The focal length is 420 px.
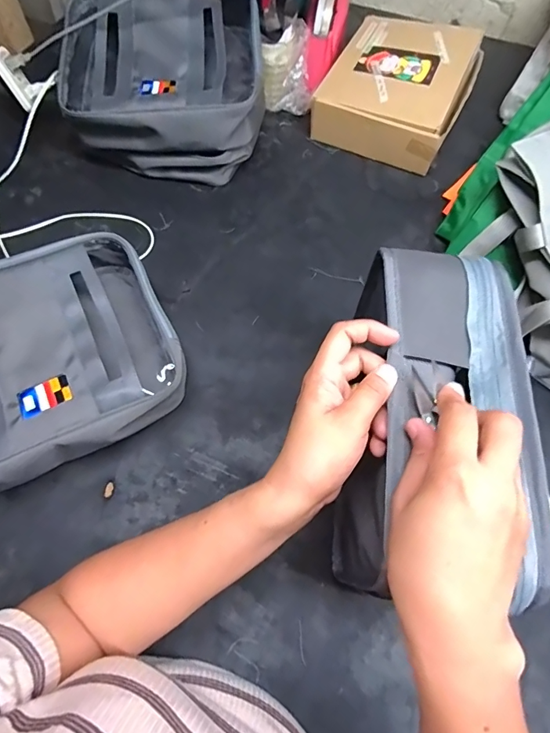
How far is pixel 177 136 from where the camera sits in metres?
0.567

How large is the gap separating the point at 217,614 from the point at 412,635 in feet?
0.843

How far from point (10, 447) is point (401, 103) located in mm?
704

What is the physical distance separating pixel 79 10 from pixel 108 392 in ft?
1.936

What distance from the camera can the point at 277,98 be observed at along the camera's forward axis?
0.695m

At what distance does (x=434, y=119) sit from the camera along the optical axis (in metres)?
0.625

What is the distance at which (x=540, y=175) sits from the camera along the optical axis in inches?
18.04

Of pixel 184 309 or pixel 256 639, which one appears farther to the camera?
pixel 184 309

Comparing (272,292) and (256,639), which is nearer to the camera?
(256,639)

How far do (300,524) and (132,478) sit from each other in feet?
0.806

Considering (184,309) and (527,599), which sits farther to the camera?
(184,309)

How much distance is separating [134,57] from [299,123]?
280mm

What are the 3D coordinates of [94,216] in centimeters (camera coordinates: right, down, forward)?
(-26.7, -22.2, 61.1)

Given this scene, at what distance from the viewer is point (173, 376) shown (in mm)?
443

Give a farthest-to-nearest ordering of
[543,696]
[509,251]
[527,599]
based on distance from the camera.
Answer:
[509,251]
[543,696]
[527,599]

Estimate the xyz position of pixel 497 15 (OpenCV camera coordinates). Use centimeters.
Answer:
(45.9, -72.4, 85.4)

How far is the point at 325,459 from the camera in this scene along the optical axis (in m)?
0.257

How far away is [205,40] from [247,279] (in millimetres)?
353

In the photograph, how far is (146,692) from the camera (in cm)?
23.4

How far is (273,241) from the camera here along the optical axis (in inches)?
24.26

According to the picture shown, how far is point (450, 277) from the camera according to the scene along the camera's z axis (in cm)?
32.9

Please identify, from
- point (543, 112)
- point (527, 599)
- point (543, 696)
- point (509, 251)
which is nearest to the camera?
point (527, 599)

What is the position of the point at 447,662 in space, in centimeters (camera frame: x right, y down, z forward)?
(8.1, 13.9, 20.2)
